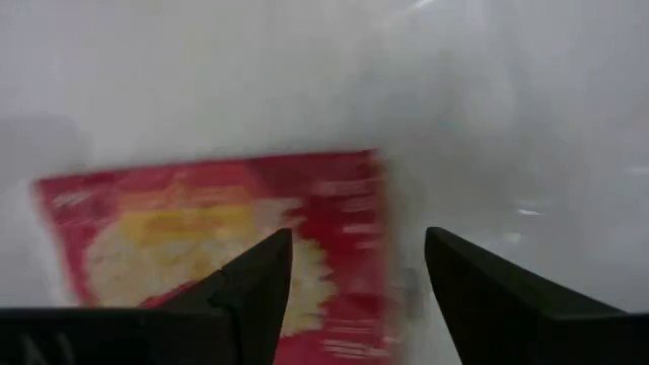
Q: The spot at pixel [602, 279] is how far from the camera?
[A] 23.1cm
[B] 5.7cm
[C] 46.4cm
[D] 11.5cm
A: [D] 11.5cm
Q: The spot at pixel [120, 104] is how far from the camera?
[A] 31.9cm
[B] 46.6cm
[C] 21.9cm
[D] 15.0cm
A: [D] 15.0cm
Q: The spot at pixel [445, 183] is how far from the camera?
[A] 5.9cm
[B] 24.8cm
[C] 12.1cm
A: [C] 12.1cm
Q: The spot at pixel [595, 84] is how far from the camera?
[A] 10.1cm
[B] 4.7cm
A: [A] 10.1cm
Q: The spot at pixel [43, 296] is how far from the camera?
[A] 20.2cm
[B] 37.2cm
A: [A] 20.2cm
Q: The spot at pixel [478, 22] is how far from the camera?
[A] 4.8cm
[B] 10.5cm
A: [B] 10.5cm
